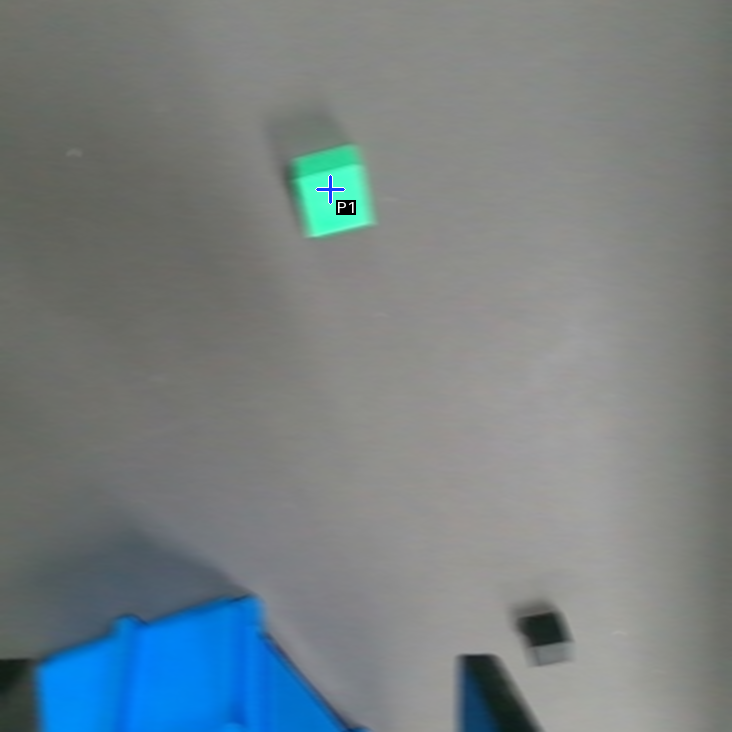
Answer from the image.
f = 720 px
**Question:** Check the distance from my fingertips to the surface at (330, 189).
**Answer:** approximately 298 mm

